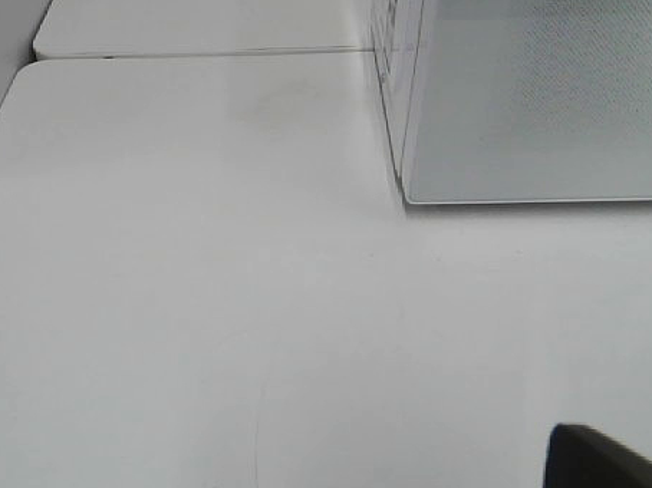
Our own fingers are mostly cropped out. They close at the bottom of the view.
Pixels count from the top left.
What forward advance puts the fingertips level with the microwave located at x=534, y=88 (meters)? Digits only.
0.365
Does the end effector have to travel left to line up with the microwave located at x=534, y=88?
no
